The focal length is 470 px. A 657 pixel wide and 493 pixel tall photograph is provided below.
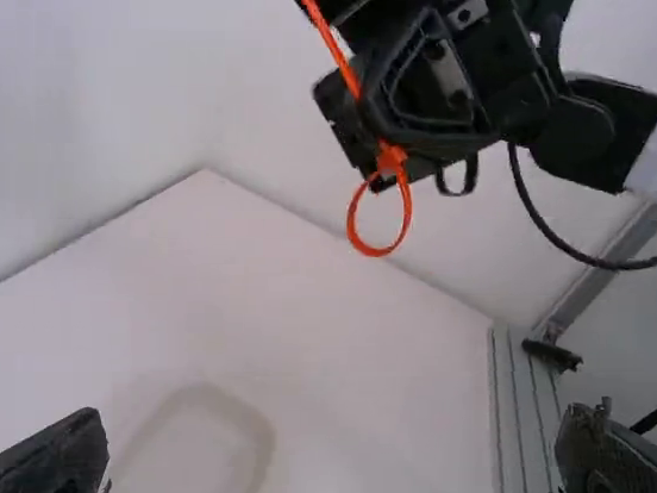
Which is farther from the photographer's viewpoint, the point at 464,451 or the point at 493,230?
the point at 493,230

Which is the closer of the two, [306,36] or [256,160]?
[306,36]

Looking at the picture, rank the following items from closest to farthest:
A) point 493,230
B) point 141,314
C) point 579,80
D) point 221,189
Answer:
point 579,80 < point 141,314 < point 493,230 < point 221,189

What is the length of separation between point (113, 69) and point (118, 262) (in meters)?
0.26

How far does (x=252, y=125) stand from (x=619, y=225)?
2.301ft

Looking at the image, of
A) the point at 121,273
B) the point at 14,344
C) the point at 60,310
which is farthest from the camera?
the point at 121,273

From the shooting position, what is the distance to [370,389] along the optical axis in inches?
25.76

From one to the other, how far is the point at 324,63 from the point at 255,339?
1.662ft

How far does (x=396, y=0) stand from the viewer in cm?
22.0

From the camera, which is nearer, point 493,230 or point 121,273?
point 121,273

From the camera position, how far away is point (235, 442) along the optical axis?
50.2 cm

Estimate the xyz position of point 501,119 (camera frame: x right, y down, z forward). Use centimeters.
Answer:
(7.9, -5.7, 21.2)

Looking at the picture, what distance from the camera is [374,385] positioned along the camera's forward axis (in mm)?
665

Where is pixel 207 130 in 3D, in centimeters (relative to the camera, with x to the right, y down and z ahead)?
(-24.3, -23.3, 94.3)

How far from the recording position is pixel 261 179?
980mm

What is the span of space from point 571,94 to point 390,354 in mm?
540

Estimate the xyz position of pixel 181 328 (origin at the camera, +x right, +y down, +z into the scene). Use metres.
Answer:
(-0.194, 0.108, 0.610)

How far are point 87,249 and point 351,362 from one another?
16.31 inches

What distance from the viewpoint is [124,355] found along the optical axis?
54.2cm

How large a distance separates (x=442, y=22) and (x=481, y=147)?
0.185 ft

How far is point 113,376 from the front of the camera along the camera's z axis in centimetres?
51.3

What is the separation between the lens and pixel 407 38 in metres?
0.19

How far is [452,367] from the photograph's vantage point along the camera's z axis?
772 mm
